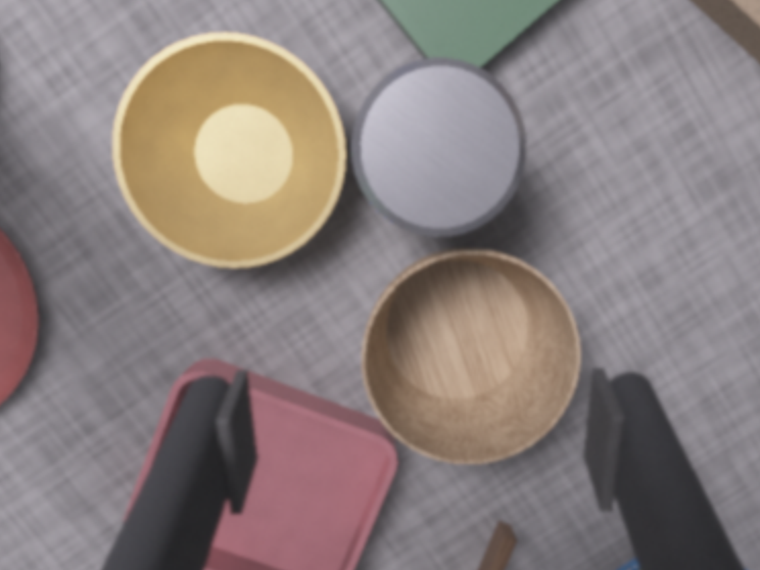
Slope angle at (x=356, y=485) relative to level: 0°
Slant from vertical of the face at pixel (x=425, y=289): 90°
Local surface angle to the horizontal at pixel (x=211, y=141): 0°
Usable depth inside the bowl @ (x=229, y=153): 4.1cm
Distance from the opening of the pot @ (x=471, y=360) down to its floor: 6.9cm
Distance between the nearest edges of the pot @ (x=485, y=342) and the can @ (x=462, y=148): 1.1cm
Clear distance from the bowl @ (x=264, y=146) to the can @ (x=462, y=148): 0.5cm
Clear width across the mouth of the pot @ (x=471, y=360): 10.4cm
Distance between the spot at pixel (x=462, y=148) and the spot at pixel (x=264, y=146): 14.3cm
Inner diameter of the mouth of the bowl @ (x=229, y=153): 10.7cm
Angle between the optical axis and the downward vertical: 9°
